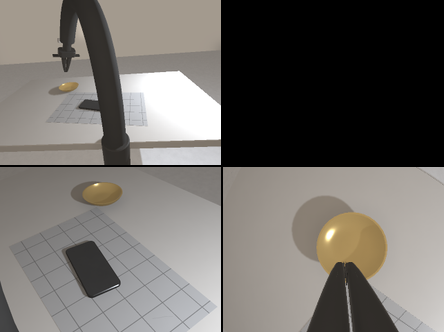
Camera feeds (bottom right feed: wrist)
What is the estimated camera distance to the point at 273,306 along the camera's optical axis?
0.30 meters

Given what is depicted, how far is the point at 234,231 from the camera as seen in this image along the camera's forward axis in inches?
12.24

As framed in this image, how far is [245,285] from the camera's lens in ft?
1.02

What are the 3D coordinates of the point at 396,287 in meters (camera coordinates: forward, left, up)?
(0.253, -0.115, -0.069)

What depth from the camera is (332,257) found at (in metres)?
0.26

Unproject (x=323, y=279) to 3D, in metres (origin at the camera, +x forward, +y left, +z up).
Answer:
(0.276, 0.019, -0.056)

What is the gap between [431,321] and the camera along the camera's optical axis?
0.24m

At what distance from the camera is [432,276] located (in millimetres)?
240

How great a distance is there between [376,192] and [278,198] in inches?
7.73

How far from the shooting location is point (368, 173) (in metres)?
0.25

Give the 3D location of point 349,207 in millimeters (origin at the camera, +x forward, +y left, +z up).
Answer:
(263, -28, 75)

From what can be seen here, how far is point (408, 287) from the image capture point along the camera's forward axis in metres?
0.25

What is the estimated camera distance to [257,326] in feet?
1.02
